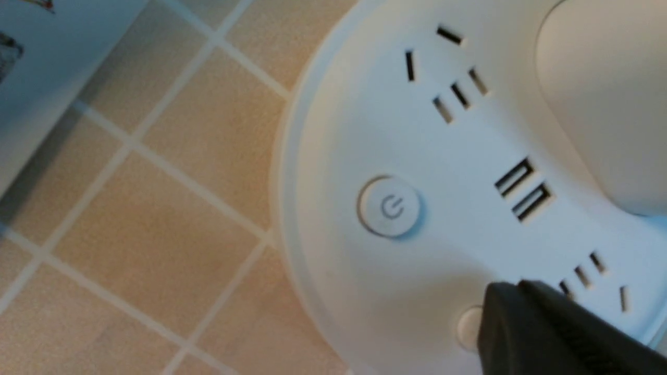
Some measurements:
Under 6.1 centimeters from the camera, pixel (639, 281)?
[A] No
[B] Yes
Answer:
A
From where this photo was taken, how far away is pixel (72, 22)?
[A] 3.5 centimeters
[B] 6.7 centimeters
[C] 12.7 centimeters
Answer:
C
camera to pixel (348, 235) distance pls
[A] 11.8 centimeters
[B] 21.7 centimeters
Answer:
A
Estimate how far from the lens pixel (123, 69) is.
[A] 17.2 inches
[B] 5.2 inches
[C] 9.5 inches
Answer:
B
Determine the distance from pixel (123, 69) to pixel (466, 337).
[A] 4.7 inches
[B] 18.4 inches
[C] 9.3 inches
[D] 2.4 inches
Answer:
A
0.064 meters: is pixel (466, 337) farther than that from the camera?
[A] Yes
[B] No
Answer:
A
